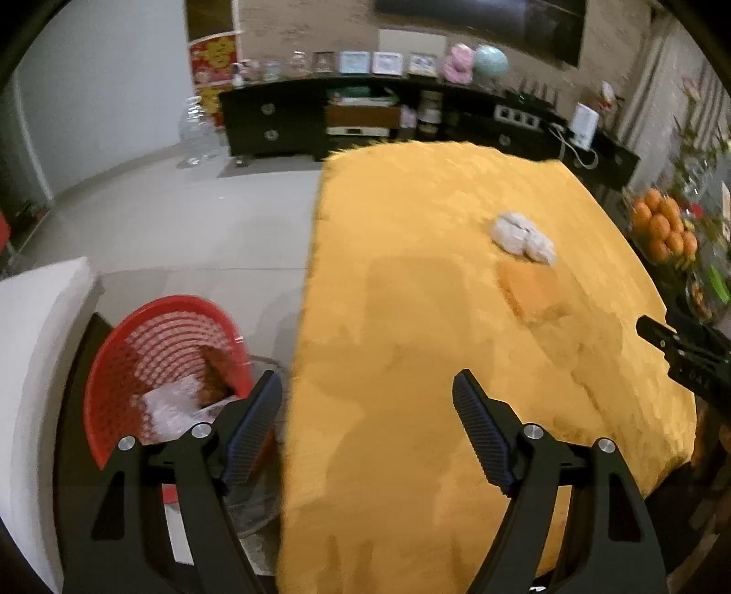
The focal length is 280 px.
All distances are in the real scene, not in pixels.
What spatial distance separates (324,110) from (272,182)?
42.4cm

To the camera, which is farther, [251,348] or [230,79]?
[230,79]

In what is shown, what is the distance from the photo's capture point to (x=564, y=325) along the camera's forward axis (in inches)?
10.09

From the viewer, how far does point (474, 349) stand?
239 millimetres

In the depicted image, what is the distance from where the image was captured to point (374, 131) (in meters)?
1.182

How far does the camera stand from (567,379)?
21.8cm

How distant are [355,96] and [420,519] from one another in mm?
1450

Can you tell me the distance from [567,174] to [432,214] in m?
0.484

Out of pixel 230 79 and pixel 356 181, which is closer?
pixel 356 181

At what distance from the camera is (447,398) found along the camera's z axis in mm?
212

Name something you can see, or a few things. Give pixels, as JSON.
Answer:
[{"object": "white cushion", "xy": [37, 343]}, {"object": "red mesh basket", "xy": [169, 366]}]

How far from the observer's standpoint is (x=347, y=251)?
0.309m

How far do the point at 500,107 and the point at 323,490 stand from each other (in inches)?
57.06

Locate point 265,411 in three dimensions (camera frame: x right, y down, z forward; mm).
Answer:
(-37, 40, 95)

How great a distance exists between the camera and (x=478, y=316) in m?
0.260

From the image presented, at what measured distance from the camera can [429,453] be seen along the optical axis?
18.5cm

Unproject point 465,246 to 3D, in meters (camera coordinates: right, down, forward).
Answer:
(0.120, -0.070, 0.321)

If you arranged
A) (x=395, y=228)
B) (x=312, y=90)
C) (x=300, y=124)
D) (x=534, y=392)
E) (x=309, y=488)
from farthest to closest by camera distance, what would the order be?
(x=300, y=124)
(x=312, y=90)
(x=395, y=228)
(x=534, y=392)
(x=309, y=488)
